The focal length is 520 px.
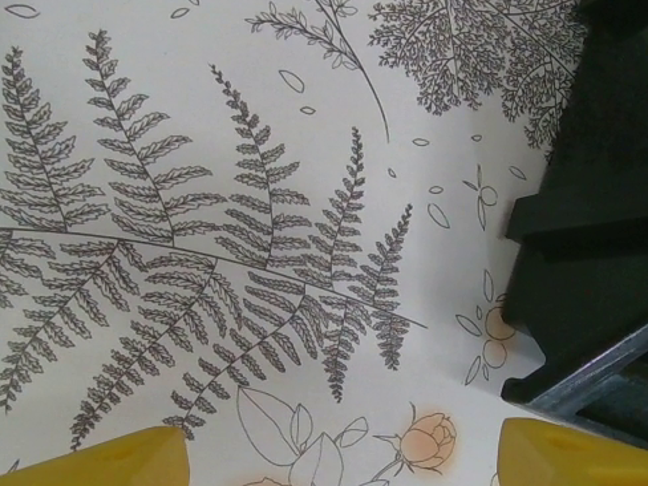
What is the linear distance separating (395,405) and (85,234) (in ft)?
0.315

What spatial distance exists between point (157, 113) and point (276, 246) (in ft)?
0.151

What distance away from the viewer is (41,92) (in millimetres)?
125

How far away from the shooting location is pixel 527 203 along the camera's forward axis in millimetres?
163

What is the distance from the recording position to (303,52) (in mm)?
150

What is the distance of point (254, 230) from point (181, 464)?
2.57 inches

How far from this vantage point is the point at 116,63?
0.432 feet

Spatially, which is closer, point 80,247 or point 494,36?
point 80,247

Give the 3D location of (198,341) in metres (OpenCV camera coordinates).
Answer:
(-0.032, 0.025, 0.132)

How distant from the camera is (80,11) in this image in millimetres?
130

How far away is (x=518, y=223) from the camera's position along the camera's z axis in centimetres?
16.3

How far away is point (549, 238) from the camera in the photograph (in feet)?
0.498

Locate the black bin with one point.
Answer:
(646, 138)

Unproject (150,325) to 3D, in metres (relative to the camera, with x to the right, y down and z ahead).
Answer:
(-0.043, 0.021, 0.128)

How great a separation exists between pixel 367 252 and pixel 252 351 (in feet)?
0.142

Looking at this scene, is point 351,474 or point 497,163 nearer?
point 351,474

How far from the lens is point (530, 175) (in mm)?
176

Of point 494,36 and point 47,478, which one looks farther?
point 494,36
